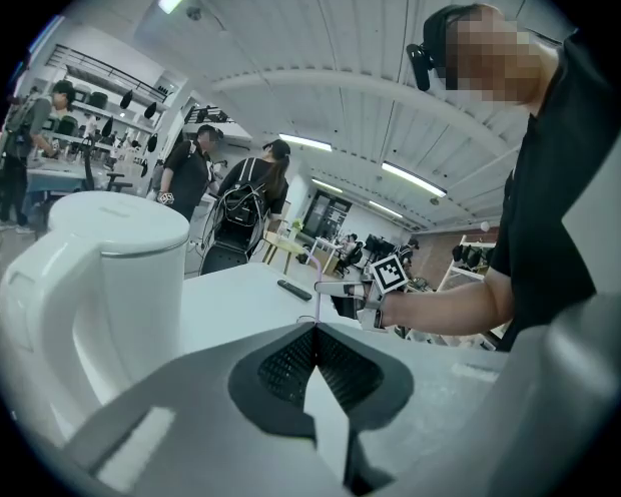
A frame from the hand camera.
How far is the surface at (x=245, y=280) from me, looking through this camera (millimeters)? The distance between the lens and the surface at (x=245, y=280) is 536 mm.
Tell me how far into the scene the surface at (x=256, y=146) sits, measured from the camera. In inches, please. Measured from the camera, the surface at (x=256, y=146) is 164.8 in away.
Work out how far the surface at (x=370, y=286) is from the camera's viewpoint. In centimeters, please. The depth of the surface at (x=370, y=286) is 30.7 cm.
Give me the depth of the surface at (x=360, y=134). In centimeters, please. Seen from the camera, the surface at (x=360, y=134) lies at a depth of 226.5 cm.
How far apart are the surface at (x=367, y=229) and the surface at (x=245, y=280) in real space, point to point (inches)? A string stretched from the surface at (x=367, y=229) to the surface at (x=245, y=280) would measure 171.9 in.
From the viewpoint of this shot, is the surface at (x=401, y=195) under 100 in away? No
